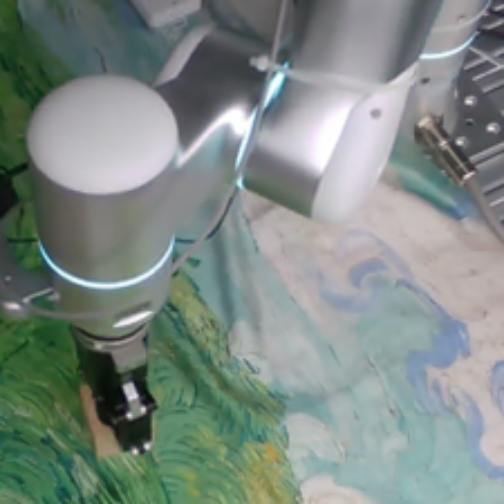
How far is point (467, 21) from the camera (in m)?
1.05
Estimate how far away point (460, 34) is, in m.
1.06
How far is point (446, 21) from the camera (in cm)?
103.4
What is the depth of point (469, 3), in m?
1.02
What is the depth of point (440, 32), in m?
1.05
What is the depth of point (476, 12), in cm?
104.3
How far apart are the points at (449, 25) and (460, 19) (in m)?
0.01
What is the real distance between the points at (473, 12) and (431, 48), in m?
0.05
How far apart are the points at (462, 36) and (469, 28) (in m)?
0.01
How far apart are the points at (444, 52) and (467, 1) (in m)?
0.07
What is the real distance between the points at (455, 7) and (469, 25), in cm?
4.7
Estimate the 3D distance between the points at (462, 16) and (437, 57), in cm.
5.7
